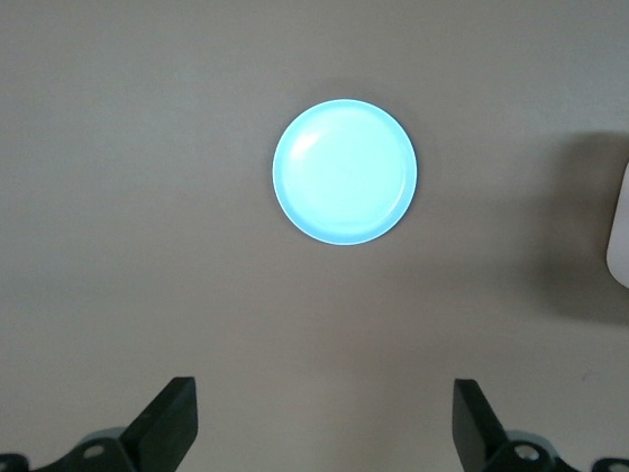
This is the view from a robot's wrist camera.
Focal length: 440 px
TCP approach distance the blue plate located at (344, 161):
41 centimeters
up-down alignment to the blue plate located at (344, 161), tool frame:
up 13 centimeters
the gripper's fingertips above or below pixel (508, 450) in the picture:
above
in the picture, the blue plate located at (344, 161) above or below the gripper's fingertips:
above
